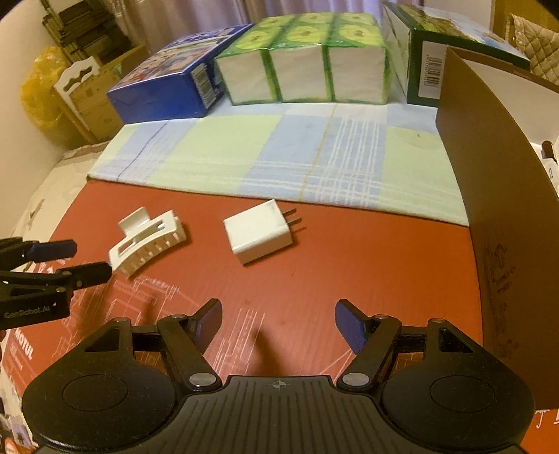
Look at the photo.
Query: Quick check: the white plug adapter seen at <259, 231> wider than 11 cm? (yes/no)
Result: no
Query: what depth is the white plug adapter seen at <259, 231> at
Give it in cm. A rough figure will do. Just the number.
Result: 22
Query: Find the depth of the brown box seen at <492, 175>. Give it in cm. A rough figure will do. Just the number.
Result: 16
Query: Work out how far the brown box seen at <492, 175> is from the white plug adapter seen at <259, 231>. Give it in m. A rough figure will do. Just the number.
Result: 0.21
